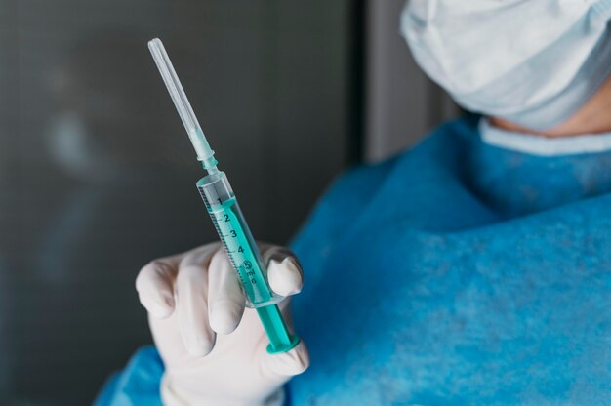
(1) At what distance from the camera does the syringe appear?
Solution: About 0.543 metres from the camera.
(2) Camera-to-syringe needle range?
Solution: Somewhere near 0.526 metres.
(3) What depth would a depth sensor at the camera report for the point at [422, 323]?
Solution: Maybe 0.621 metres.
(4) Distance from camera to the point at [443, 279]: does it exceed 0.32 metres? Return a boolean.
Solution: True
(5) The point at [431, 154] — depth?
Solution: It's about 0.725 metres away.
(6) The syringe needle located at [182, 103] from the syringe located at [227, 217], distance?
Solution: roughly 0.055 metres
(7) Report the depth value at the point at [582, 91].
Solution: Estimated at 0.639 metres.
